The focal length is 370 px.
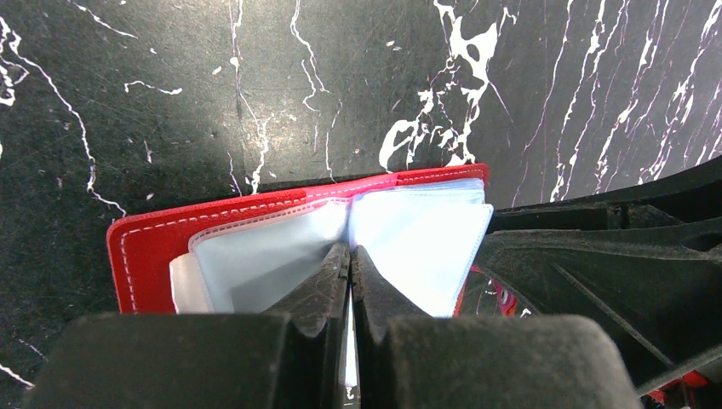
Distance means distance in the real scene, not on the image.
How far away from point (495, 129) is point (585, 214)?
0.180 feet

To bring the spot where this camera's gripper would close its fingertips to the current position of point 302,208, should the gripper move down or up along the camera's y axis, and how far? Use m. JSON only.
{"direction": "up", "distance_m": 0.018}

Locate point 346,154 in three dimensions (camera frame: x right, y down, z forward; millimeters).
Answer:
(-3, -19, 135)

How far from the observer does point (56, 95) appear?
8.4 centimetres

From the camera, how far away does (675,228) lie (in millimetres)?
119

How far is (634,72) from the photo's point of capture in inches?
9.09

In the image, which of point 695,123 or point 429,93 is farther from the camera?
point 695,123

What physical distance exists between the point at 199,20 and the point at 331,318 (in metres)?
0.081

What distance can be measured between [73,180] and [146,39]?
40 mm

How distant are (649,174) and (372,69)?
31.6 centimetres

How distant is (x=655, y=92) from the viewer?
258mm

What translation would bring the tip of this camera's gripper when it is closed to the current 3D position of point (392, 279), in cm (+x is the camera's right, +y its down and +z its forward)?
(1.9, 1.3, 0.6)

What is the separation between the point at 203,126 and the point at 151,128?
1.3 cm

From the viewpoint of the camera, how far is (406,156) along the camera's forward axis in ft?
0.497

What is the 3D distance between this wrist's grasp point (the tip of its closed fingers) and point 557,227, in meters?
0.095

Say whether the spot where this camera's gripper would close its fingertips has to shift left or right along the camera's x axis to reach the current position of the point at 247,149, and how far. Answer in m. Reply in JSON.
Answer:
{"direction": "left", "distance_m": 0.031}

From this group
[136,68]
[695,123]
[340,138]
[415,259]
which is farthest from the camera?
[695,123]

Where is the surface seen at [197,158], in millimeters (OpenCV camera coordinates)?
(-45, -14, 106)

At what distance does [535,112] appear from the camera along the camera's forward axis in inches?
7.43

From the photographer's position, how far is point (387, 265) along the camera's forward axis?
152mm

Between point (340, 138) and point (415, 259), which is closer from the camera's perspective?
point (340, 138)

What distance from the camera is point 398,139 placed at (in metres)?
0.145

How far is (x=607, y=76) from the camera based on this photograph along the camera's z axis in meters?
0.214

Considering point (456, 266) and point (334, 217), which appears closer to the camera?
point (334, 217)

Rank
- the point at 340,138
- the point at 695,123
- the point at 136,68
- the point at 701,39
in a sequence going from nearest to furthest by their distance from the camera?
the point at 136,68
the point at 340,138
the point at 701,39
the point at 695,123

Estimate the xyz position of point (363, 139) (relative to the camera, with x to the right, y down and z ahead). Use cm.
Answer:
(0.4, -2.5, 13.6)

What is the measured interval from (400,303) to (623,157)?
0.903 feet
